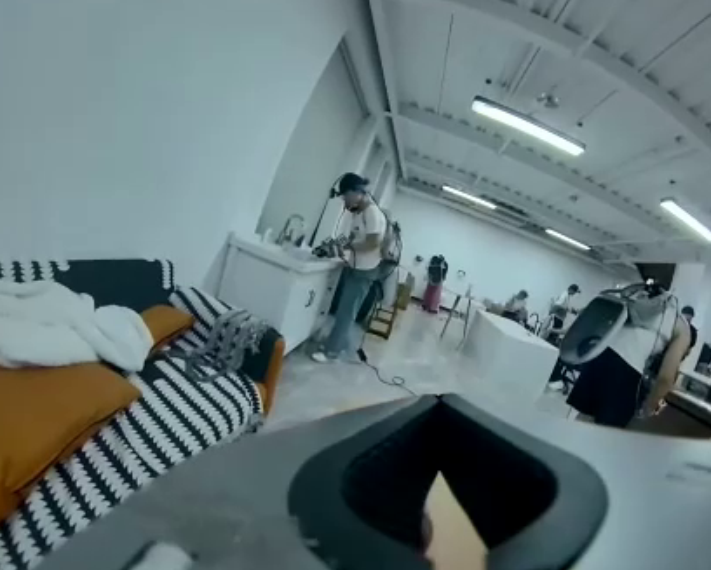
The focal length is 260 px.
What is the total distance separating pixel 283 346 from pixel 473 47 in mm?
2377

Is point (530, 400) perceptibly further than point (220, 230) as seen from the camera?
Yes

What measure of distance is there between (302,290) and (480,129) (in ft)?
8.87

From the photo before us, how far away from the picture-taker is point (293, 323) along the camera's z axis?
5.448 ft

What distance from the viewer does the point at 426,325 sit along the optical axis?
3882 millimetres

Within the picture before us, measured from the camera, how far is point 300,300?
164.0 centimetres

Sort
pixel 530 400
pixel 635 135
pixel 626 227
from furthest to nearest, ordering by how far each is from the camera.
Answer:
pixel 626 227, pixel 530 400, pixel 635 135

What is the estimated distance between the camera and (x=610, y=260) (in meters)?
2.91

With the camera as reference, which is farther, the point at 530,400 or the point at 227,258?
the point at 530,400

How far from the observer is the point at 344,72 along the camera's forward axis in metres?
1.95

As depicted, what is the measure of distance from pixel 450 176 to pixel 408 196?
0.70 m

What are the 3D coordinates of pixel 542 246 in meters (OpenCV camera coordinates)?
(2.778, -0.553, 3.260)

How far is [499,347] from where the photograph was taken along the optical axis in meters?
2.42

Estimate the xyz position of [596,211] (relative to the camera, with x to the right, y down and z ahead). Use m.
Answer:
(3.428, -1.039, 2.681)

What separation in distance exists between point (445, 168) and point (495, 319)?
7.624 feet

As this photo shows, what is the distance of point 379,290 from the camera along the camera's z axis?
6.952 ft

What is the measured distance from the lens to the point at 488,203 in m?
3.38

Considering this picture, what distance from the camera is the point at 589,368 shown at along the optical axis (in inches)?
42.60

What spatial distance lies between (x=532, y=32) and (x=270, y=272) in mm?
2053

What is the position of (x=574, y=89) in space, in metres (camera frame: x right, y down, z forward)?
(1.601, -1.535, 1.249)

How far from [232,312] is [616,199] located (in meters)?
4.04

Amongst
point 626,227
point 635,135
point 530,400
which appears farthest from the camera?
point 626,227

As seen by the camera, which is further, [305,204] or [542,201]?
[542,201]
